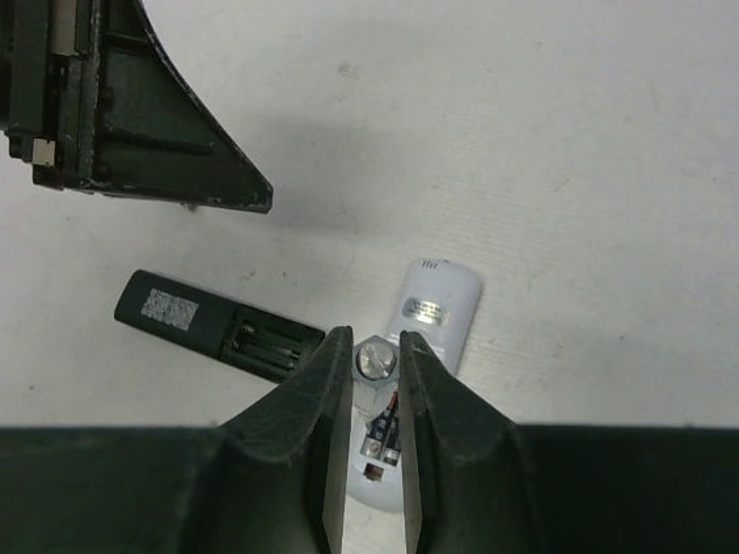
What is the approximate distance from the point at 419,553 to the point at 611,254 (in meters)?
0.266

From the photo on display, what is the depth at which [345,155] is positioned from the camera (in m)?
0.369

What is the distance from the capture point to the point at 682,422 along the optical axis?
0.259 meters

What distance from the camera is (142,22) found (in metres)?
0.206

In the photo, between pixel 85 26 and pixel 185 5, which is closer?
pixel 85 26

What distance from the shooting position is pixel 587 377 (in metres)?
0.278

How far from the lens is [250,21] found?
17.28 inches

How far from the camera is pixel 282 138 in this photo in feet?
1.274

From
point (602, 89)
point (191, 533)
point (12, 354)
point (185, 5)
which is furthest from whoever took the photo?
point (185, 5)

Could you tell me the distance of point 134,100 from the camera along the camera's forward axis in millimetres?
214

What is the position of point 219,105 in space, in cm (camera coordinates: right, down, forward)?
(-12.0, -13.8, 41.7)

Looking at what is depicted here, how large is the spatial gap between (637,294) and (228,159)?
0.229m

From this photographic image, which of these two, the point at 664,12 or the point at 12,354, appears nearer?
the point at 664,12

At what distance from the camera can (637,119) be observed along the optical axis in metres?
0.319

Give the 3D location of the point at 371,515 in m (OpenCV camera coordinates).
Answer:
(0.001, 0.132, 0.285)

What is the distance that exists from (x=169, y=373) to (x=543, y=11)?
1.196ft

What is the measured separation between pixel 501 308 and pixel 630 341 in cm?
7.2

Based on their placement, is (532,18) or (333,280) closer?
(333,280)

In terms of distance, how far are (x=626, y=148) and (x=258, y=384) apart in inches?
10.80

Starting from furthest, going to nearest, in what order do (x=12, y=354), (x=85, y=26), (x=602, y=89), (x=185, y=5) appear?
(x=185, y=5), (x=12, y=354), (x=602, y=89), (x=85, y=26)

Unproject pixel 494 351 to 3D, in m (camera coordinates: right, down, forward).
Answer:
(0.072, 0.043, 0.296)

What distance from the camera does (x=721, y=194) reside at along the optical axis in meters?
0.290

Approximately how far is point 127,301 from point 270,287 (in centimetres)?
10.1
